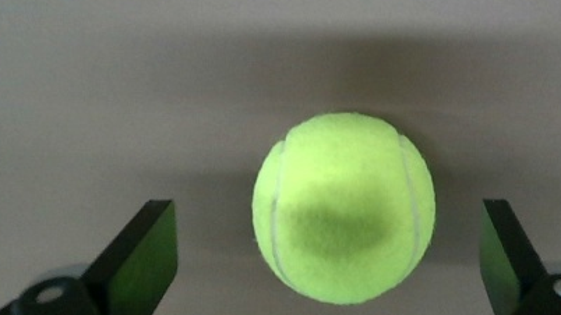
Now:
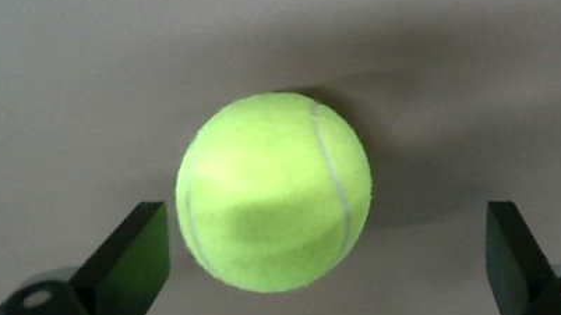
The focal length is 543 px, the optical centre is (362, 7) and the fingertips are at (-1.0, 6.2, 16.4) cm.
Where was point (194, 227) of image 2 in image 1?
[276, 233]
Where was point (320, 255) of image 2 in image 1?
[387, 279]
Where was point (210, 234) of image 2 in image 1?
[292, 243]
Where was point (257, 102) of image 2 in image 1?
[350, 123]
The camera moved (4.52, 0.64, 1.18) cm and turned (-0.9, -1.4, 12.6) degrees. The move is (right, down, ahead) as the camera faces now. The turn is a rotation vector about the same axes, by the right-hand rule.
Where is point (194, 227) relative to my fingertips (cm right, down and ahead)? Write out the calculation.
Same point in image 1: (276, 233)
Lens distortion: small
Without the rotation = (276, 233) rotated by (0.9, 1.4, -12.6) degrees = (340, 234)
Parallax in x = 340 - 194 = 146 px
Pixels from centre = 340 - 362 = -22 px
Depth = (focal length · move right - pixels from centre · move ahead) / parallax = (543 · 4.52 - (-22) · 1.18) / 146 = (2454.36 - (-25.96)) / 146 = 2480.32 / 146 = 17.0 cm
Right of the camera = (x - centre x) · depth / focal length = (194 - 362) · 17.0 / 543 = -5.3 cm
Down from the camera = (y - centre y) · depth / focal length = (227 - 7) · 17.0 / 543 = 6.9 cm
From the fingertips = (right, down, depth) - fingertips = (-5.3, 6.9, 17.0) - (-1.0, 6.2, 16.4) = (-4.3, 0.7, 0.6) cm
Would closing now pinch that exact spot? maybe
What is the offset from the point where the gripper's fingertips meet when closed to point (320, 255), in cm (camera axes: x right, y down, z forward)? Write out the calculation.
Same point in image 1: (387, 279)
Lens distortion: small
Without the rotation = (387, 279) rotated by (0.9, 1.4, -12.6) degrees = (458, 256)
Parallax in x = 458 - 320 = 138 px
Pixels from centre = 458 - 362 = 96 px
Depth = (focal length · move right - pixels from centre · move ahead) / parallax = (543 · 4.52 - 96 · 1.18) / 138 = (2454.36 - 113.28) / 138 = 2341.08 / 138 = 17.0 cm
Right of the camera = (x - centre x) · depth / focal length = (320 - 362) · 17.0 / 543 = -1.3 cm
Down from the camera = (y - centre y) · depth / focal length = (255 - 7) · 17.0 / 543 = 7.8 cm
From the fingertips = (right, down, depth) - fingertips = (-1.3, 7.8, 17.0) - (-1.0, 6.2, 16.4) = (-0.3, 1.6, 0.6) cm
Would closing now pinch that exact spot? maybe
